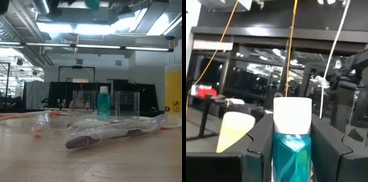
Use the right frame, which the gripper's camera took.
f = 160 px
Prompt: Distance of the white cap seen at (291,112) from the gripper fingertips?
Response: Approximately 1.8 cm

